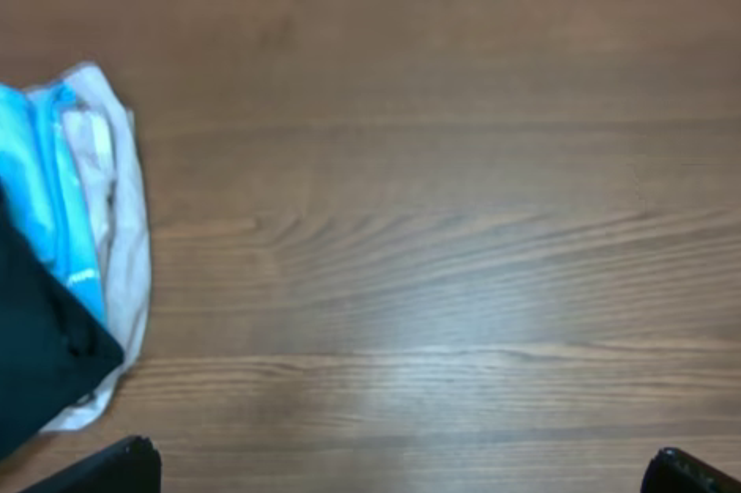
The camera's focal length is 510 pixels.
tcp to the black garment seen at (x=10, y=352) along the approach axis, how far
I need it in centimeters. Format: JSON
=> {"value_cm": 19.5}
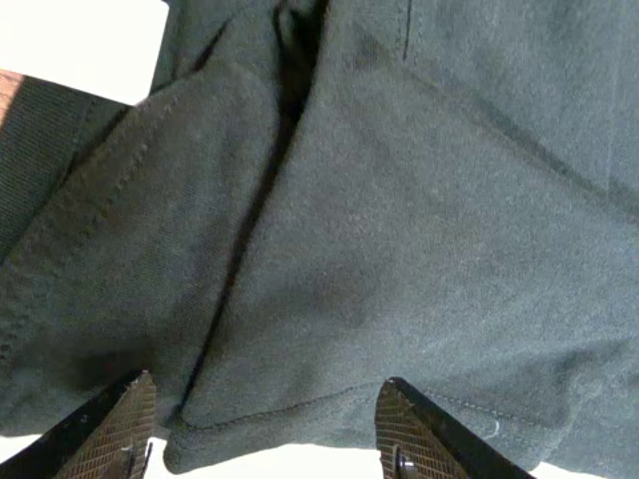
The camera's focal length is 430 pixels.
tcp to the small white tag along the approach axis, how far
I need it in centimeters. Format: JSON
=> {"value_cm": 4.5}
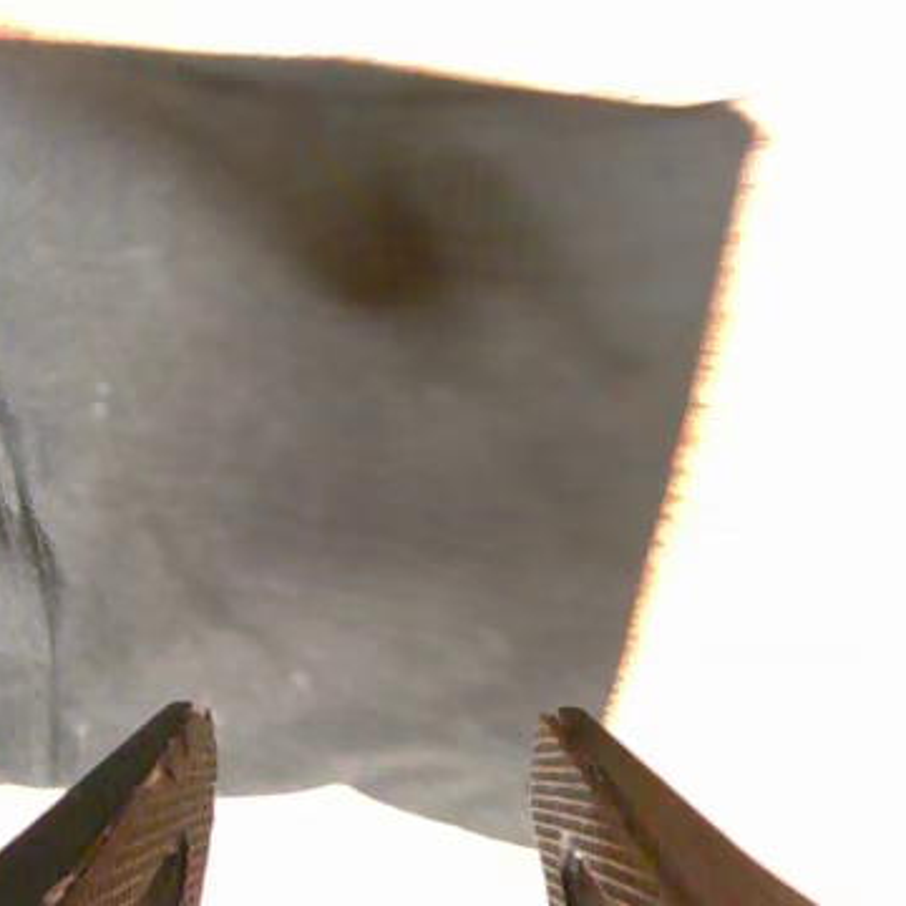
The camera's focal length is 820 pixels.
tcp to the black garment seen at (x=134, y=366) along the approach axis, how far
I need it in centimeters. Format: JSON
=> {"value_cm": 11.2}
